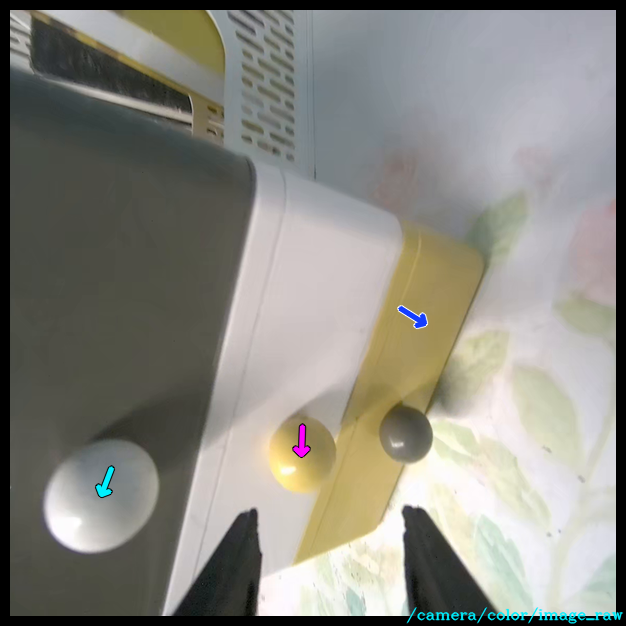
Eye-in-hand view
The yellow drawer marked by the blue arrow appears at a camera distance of 18.6 cm.
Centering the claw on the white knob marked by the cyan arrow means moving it 6.3 cm to the left and 0.3 cm up.
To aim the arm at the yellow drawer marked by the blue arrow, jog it 5.2 cm to the right and 0.4 cm up.
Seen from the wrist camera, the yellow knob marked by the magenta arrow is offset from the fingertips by 0.9 cm to the left.
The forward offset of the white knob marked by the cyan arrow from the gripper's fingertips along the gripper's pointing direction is 0.6 cm.
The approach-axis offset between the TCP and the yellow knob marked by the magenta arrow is 4.5 cm.
